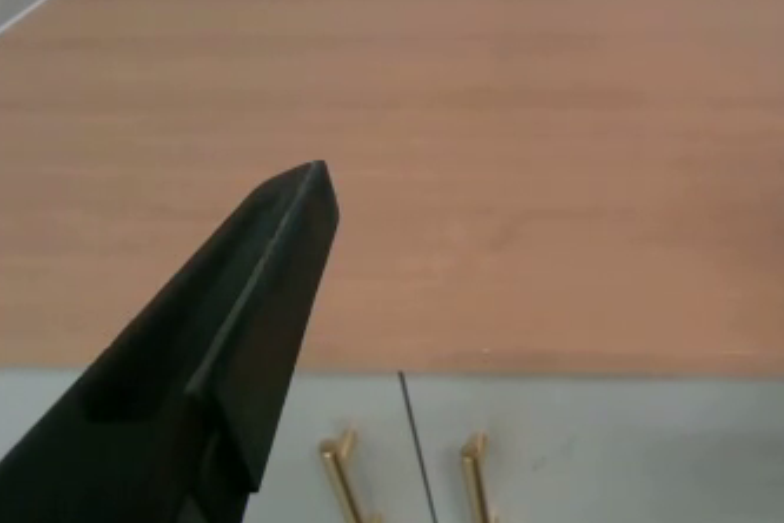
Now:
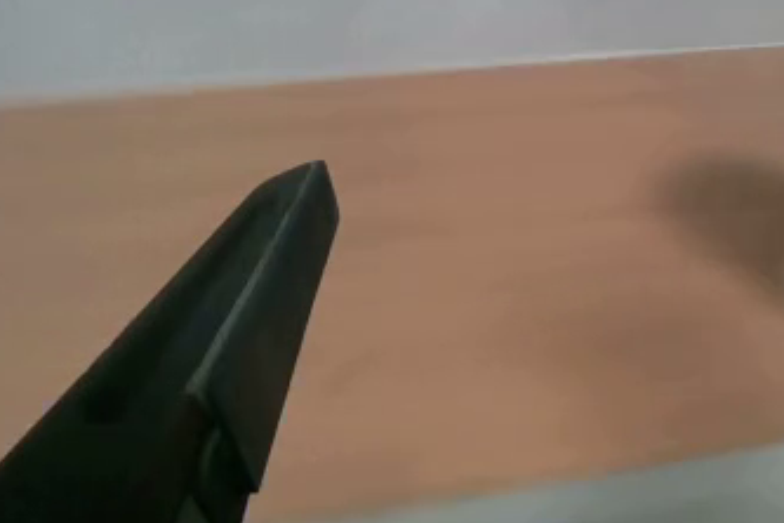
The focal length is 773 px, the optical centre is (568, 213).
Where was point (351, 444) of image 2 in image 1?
[501, 302]
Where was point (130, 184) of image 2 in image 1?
[318, 39]
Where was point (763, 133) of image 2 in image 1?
out of view
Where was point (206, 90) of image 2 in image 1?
out of view
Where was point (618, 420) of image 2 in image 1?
out of view
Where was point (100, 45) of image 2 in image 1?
out of view
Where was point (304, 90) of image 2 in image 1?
out of view
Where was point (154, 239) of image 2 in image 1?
[334, 89]
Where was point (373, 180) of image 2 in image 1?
[551, 52]
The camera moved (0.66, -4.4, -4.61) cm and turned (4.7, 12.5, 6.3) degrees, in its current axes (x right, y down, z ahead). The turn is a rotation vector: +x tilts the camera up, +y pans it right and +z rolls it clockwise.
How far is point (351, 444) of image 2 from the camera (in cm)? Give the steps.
Match in image 1: (501, 302)
Lens distortion: small
Without the rotation = (501, 302) rotated by (-4.7, -12.5, -6.3) degrees = (338, 389)
Parallax in y = 389 - 444 = -55 px
Pixels from centre = 389 - 213 = 176 px
Depth = (focal length * move down - pixels from centre * move ahead) / parallax = (773 * (-4.4) - 176 * (-4.61)) / (-55) = (-3401.2 - (-811.36)) / (-55) = -2589.84 / (-55) = 47.1 cm
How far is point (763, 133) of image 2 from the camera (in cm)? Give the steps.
Match in image 1: out of view, so can't triangulate
Estimated depth: about 79.5 cm
